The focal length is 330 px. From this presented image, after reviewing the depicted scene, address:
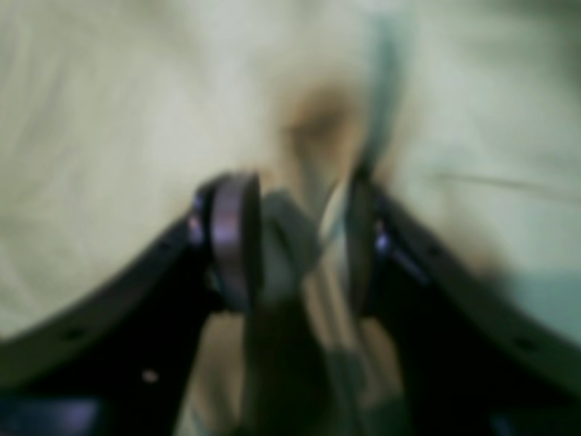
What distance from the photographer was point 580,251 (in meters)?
0.091

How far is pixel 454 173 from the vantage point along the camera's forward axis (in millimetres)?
106

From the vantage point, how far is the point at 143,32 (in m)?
0.165

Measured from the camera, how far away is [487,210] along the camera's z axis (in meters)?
0.101

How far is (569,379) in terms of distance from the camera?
0.046 meters

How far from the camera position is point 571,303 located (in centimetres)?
9.1

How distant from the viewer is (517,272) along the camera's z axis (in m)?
0.096

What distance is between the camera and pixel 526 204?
0.098 meters
